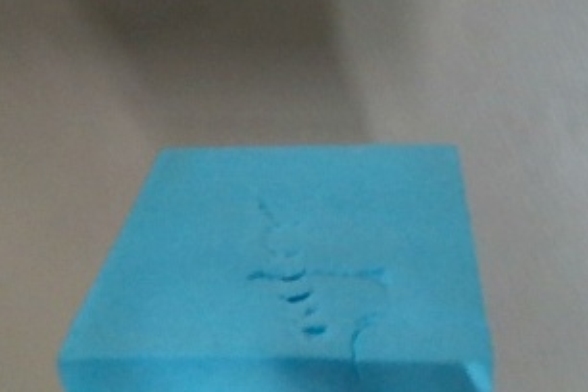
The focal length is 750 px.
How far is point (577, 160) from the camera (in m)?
0.247
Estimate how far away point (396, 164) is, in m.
0.138
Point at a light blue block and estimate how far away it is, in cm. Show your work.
Location: (273, 362)
Edges: (62, 355), (490, 355)
Size in pixels = 490 − 62 = 428 px
Real size ≈ 5.8 cm
Depth = focal length × real size / size in pixels = 750 × 5.8 / 428 = 10.2 cm
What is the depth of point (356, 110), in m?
0.244
